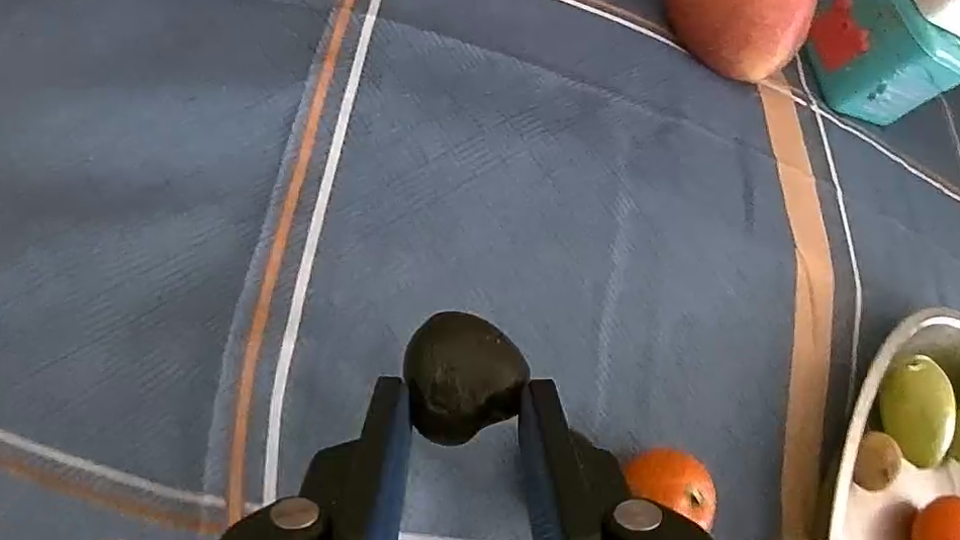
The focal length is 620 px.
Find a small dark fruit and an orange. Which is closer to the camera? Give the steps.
Small dark fruit: pixel (466, 375), depth ≈ 11.7 cm
Orange: pixel (662, 475), depth ≈ 16.3 cm
Compare the depths: 11.7 < 16.3
Answer: small dark fruit
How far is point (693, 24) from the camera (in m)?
0.253
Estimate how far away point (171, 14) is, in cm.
19.2
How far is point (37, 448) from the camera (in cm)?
13.3
